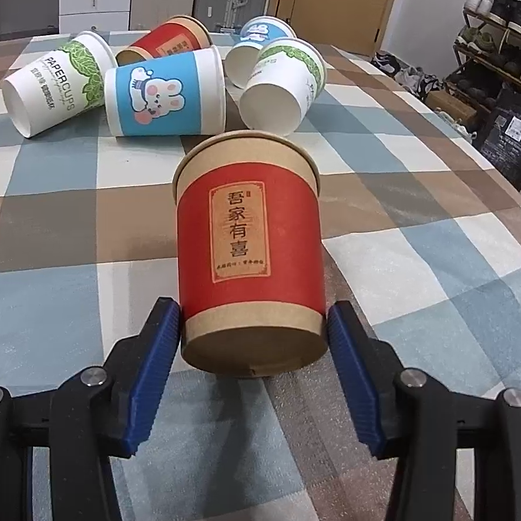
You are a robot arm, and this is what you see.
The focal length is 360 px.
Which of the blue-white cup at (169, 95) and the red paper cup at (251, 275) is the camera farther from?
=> blue-white cup
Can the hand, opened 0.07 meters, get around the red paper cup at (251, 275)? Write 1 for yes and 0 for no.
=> 1
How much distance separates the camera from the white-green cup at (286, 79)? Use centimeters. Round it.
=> 28
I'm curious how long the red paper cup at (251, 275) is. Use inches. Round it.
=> 4
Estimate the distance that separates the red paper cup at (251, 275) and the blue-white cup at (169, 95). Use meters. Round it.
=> 0.17
